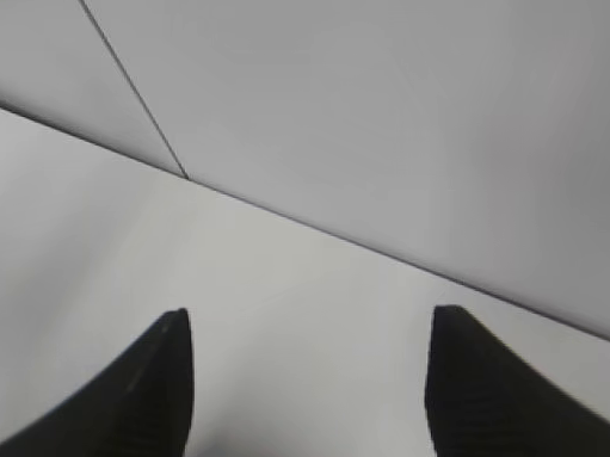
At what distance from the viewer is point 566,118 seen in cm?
25.7

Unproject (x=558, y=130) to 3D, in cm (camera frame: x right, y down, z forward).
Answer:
(11.5, -4.5, 26.6)

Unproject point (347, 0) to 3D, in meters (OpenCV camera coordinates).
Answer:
(0.019, -0.100, 0.258)

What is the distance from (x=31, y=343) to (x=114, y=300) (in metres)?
0.08

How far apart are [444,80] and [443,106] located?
20 millimetres

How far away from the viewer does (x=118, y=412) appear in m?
0.08

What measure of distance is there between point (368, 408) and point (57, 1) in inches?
13.59

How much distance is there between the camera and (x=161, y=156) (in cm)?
54.0

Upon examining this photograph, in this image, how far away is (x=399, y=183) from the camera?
376 millimetres

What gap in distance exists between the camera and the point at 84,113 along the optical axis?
0.55 meters

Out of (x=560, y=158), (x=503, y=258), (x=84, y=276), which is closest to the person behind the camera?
(x=560, y=158)

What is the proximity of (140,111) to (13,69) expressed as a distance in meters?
0.15

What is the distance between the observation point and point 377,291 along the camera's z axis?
45.2 centimetres

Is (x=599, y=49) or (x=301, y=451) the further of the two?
(x=301, y=451)

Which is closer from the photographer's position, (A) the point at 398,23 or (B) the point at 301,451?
(A) the point at 398,23

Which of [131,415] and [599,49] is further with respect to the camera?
[599,49]

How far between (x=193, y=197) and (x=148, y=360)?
1.458ft

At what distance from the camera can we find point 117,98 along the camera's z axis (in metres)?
0.48

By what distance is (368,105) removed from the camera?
0.32 m

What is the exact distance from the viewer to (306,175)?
0.43m

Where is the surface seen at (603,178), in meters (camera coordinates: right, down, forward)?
(0.142, -0.024, 0.279)

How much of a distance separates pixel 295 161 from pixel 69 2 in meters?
0.18

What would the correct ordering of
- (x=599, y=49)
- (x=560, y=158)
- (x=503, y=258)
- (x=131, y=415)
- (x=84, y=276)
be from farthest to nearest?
1. (x=84, y=276)
2. (x=503, y=258)
3. (x=560, y=158)
4. (x=599, y=49)
5. (x=131, y=415)
